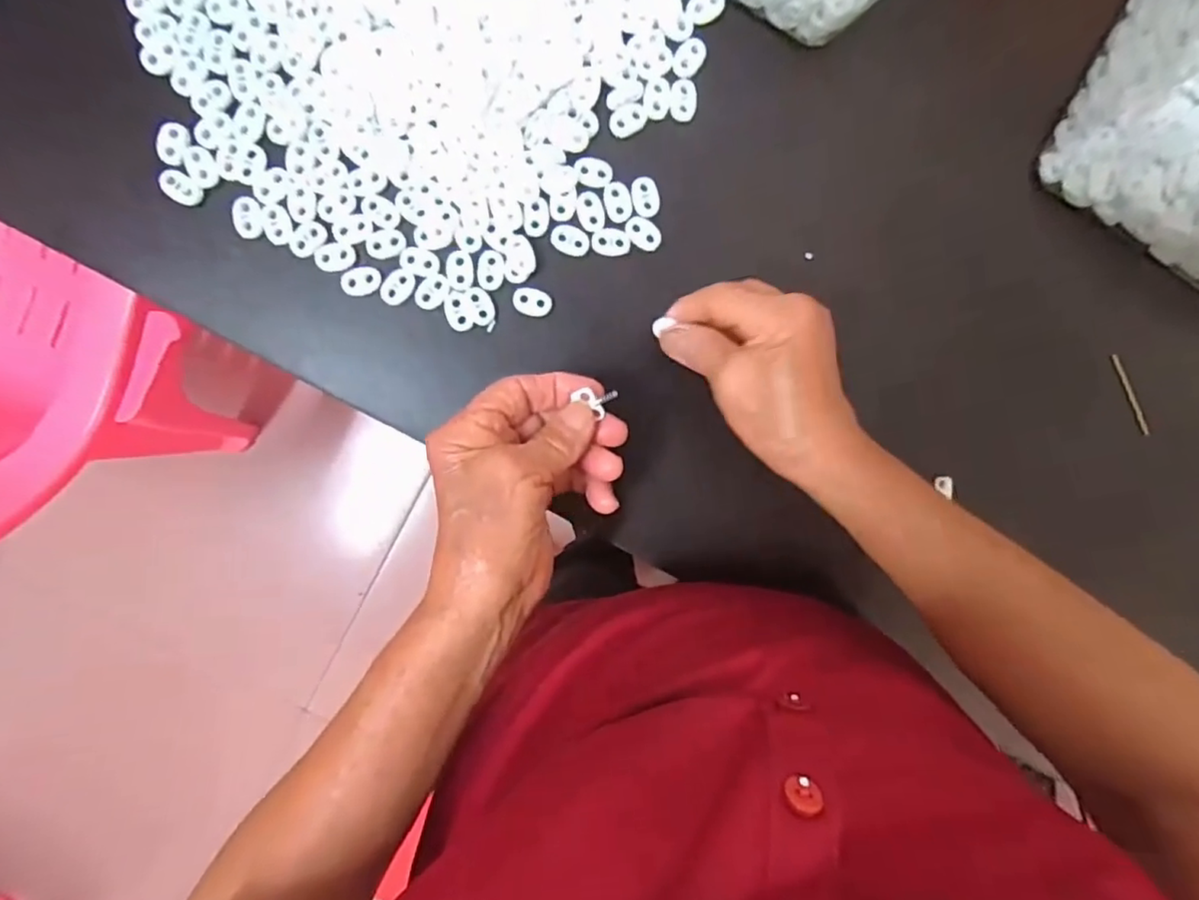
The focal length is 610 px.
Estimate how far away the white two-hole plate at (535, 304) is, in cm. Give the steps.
Edges: (512, 302), (552, 302)
Physical size: about 2.4 cm
Size in pixels = 552 - 512 = 40 px
Distance from the camera = focal length * physical size / size in pixels = 610 * 2.4 / 40 = 36.6 cm
